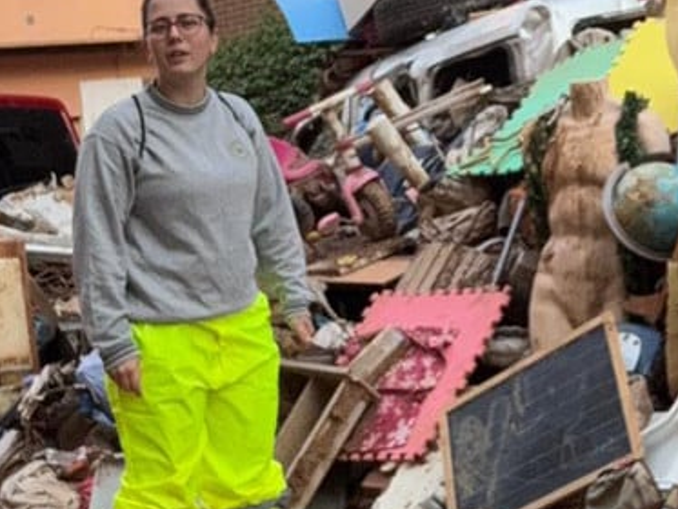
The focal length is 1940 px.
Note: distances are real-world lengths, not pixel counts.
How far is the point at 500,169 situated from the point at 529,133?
0.85 metres

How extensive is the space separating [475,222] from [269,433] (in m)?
3.51

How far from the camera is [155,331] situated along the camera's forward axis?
5455 millimetres

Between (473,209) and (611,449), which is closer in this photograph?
(611,449)

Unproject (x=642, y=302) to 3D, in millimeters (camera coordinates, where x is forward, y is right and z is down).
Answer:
(7454, 1177, 187)

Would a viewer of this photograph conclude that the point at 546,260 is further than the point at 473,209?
No

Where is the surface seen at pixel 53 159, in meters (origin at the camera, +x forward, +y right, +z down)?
(11.59, -1.68, -0.56)

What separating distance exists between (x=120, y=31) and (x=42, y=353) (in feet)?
96.7

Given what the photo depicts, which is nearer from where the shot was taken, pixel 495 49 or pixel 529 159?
pixel 529 159

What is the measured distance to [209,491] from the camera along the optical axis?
5603 mm

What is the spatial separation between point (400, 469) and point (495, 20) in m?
4.73

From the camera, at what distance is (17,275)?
10.0 metres

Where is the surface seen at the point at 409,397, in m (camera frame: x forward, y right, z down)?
(7.59, 0.28, 0.56)

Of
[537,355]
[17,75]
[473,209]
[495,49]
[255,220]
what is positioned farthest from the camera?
[17,75]

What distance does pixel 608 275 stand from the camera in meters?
7.58

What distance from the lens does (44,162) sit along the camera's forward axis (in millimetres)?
11541

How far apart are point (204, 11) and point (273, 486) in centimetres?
140

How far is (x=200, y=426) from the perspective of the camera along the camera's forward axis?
5.52 m

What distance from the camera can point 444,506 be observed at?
6.81m

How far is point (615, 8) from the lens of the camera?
37.3 ft

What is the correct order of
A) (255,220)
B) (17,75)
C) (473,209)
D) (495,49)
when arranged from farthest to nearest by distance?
(17,75), (495,49), (473,209), (255,220)

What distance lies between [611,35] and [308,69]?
6.40 m

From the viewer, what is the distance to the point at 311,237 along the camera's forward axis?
10.1 metres
